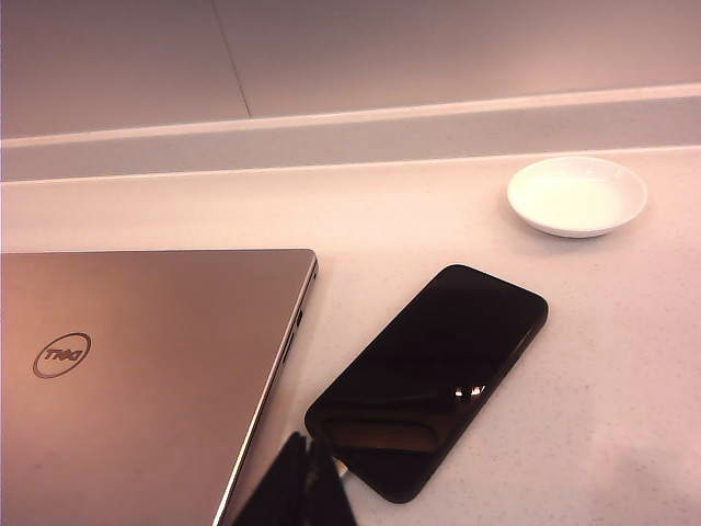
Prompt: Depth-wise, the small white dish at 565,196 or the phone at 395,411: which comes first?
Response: the phone

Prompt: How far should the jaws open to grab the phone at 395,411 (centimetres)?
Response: 8.1 cm

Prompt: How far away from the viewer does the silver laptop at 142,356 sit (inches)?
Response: 13.5 in

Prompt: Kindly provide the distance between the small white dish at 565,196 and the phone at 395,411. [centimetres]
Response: 24.4 cm

